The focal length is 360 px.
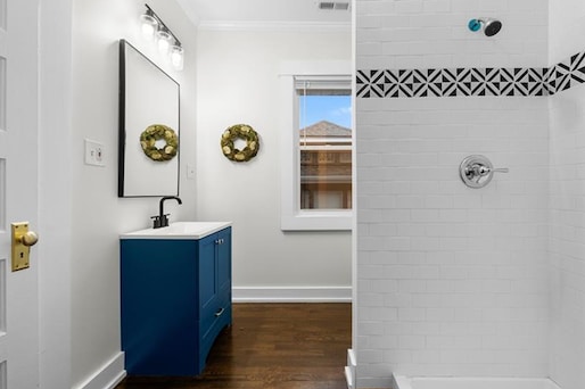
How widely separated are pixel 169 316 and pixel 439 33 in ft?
6.54

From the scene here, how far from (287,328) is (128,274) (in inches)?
47.3

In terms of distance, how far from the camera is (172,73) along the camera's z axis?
9.06ft

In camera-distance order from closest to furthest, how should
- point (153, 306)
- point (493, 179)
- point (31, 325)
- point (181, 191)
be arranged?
point (31, 325), point (493, 179), point (153, 306), point (181, 191)

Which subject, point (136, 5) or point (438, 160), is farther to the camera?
point (136, 5)

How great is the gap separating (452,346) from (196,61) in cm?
298

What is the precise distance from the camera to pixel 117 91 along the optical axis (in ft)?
6.59

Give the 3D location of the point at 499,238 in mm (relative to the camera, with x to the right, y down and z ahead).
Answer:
(989, 210, 1683)

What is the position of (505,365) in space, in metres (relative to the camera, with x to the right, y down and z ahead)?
(1.03, 0.82, 1.69)

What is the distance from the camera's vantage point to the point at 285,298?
10.7 feet

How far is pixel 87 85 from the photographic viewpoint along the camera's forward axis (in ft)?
5.71

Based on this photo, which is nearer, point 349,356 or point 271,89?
point 349,356

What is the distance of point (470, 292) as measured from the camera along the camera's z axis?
5.56 ft

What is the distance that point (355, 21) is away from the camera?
176cm

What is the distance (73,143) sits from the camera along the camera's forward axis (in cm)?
163

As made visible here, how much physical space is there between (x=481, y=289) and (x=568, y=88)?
38.7 inches

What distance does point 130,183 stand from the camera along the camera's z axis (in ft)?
6.95

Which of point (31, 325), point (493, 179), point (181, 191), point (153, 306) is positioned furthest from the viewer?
point (181, 191)

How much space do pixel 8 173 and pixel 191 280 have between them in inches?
40.2

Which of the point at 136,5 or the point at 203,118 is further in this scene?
the point at 203,118

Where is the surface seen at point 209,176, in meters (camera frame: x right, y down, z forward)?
(-0.74, -0.16, 3.32)

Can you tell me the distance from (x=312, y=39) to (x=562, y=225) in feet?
8.30

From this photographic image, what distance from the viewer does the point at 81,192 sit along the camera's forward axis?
1689 millimetres
